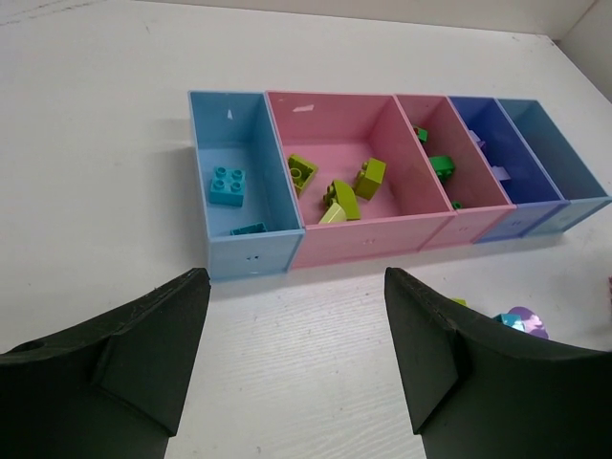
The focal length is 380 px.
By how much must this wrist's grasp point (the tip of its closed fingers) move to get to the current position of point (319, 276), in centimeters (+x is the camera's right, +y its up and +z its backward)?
(1.6, -2.4, -20.9)

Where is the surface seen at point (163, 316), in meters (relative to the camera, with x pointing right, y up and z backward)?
(-0.041, -0.023, -0.106)

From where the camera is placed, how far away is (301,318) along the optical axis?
0.33m

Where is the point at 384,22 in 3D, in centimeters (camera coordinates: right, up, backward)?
(13.2, 36.8, -64.3)

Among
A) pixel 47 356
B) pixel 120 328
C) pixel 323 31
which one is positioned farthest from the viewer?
pixel 323 31

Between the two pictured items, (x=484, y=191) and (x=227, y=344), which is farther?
(x=484, y=191)

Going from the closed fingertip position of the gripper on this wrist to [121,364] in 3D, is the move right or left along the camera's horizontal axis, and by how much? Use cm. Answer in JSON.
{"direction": "left", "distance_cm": 3.6}

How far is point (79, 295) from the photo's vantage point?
0.30 m

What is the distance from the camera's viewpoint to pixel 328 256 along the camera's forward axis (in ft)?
1.15

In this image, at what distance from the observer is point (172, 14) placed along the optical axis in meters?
0.51

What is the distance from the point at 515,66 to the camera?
2.236 ft

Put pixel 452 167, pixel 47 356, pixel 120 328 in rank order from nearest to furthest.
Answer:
pixel 47 356 < pixel 120 328 < pixel 452 167

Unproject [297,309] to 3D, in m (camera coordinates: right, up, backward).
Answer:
(-0.010, -0.067, -0.336)

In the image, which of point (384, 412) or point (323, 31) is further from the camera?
point (323, 31)

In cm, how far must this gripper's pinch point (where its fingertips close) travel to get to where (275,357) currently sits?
18.3

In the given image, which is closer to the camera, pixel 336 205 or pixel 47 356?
pixel 47 356

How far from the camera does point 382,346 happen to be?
337 millimetres

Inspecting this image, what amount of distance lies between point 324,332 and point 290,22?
479 millimetres

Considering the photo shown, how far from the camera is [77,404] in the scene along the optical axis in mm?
67

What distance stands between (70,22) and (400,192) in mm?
450

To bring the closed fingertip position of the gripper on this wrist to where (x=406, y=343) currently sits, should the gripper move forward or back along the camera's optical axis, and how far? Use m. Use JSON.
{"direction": "back", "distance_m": 0.032}

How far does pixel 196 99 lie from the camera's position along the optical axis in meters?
0.35

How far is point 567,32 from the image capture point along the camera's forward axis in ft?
2.59

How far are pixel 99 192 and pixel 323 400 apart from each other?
274 mm

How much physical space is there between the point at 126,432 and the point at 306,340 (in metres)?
0.24

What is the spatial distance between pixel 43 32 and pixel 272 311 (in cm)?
42.6

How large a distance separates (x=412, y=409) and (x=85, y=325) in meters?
0.09
